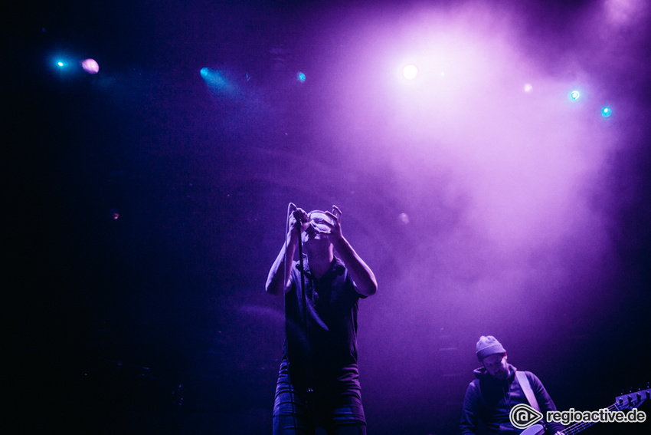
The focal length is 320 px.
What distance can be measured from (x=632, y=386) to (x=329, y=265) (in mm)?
5389

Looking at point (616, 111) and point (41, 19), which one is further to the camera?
point (616, 111)

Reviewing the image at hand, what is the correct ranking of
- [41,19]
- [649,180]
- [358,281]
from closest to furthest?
1. [358,281]
2. [41,19]
3. [649,180]

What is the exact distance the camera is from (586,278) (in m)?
5.11

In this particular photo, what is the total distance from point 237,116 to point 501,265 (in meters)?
4.72

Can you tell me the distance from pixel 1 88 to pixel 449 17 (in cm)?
586

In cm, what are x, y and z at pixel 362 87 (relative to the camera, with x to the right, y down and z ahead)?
(54, -191, 476)

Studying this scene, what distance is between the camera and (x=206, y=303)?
4547 millimetres

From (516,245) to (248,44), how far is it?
16.6ft

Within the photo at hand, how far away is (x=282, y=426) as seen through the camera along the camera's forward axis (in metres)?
1.73

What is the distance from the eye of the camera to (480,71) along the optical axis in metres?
4.74

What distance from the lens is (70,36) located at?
4.20 meters

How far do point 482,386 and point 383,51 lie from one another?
15.2 ft

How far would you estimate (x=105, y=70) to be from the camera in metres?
4.44

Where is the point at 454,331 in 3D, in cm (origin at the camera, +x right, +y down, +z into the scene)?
(201, 176, 505)

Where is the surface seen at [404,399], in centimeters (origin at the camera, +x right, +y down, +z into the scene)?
(115, 263, 471)

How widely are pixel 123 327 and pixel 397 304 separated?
386 cm

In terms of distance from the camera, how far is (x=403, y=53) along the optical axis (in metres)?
4.59

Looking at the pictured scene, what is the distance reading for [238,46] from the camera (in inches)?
174

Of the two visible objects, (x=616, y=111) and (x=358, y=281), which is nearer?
(x=358, y=281)

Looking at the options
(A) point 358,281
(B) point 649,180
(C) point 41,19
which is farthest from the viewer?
(B) point 649,180

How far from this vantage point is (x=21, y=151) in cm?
432
